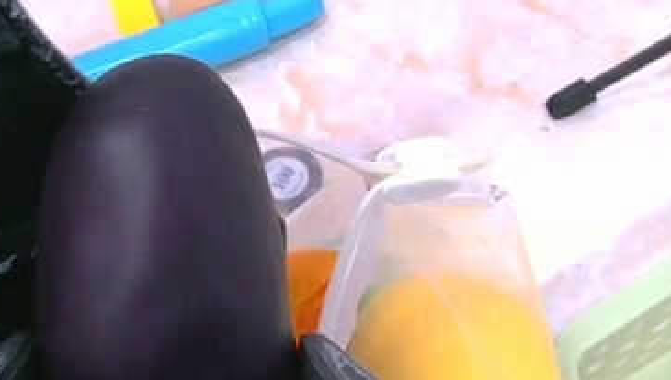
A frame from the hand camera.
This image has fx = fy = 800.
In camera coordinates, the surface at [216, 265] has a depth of 0.12 metres.
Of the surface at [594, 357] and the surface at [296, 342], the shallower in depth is the surface at [296, 342].
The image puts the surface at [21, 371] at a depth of 0.11 metres.
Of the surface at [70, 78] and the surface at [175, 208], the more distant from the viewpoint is the surface at [70, 78].
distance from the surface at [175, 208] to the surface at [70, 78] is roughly 0.04 metres
